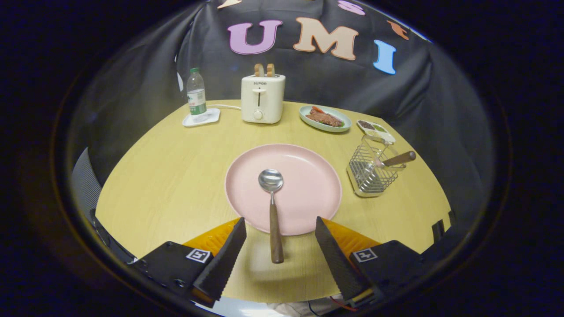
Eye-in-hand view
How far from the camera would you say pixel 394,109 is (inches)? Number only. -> 26
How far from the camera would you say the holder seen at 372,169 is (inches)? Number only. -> 9
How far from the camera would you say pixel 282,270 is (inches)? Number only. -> 6
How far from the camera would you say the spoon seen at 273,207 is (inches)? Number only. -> 8
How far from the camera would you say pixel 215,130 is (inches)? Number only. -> 16
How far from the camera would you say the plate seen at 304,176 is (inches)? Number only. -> 11
